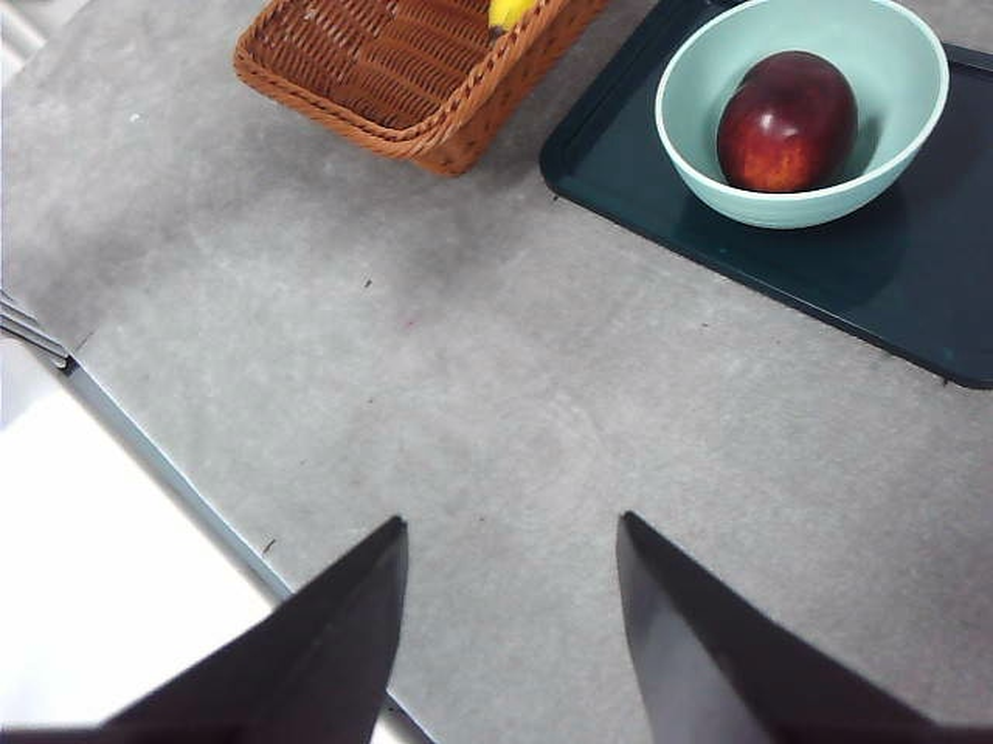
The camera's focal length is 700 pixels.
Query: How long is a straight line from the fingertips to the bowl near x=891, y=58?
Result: About 30.6 cm
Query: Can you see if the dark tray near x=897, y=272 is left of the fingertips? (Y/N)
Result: N
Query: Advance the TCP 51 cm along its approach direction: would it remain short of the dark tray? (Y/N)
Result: N
